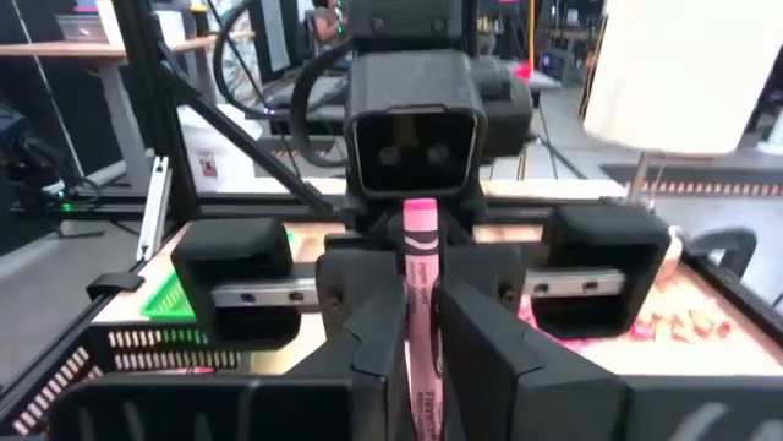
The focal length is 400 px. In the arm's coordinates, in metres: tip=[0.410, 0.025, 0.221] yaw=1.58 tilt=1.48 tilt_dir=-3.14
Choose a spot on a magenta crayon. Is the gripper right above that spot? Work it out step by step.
Magenta crayon: at (420, 208)
Where the gripper would land: (427, 289)
Gap right in the image ≈ -0.003 m
Gap up in the image ≈ 0.001 m
Image right, in the arm's axes = (cos(yaw), sin(yaw)) = (cos(1.58), sin(1.58)) = (-0.009, 1.000)
Image up, in the arm's axes = (-sin(yaw), cos(yaw)) = (-1.000, -0.009)
Move = gap right · image right + gap up · image up = -0.003 · (-0.009, 1.000) + 0.001 · (-1.000, -0.009) = (-0.001, -0.003) m
Goal = tip + move = (0.410, 0.025) + (-0.001, -0.003) = (0.409, 0.022) m
Distance to move = √((-0.001)² + (-0.003)²) = 0.003 m
Lined up (within 0.02 m)? 0.003 < 0.02, so yes
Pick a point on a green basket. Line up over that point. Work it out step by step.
Green basket: at (166, 299)
Where the gripper would land: (427, 289)
Gap right in the image ≈ -0.228 m
Gap up in the image ≈ 0.232 m (measured in the arm's xy plane; from this camera angle, the point appears below the landing spot)
Image right, in the arm's axes = (cos(yaw), sin(yaw)) = (cos(1.58), sin(1.58)) = (-0.009, 1.000)
Image up, in the arm's axes = (-sin(yaw), cos(yaw)) = (-1.000, -0.009)
Move = gap right · image right + gap up · image up = -0.228 · (-0.009, 1.000) + 0.232 · (-1.000, -0.009) = (-0.230, -0.230) m
Goal = tip + move = (0.410, 0.025) + (-0.230, -0.230) = (0.180, -0.205) m
Distance to move = √((-0.230)² + (-0.230)²) = 0.325 m
Lined up before moving (within 0.02 m)? 0.325 ≥ 0.02, so no
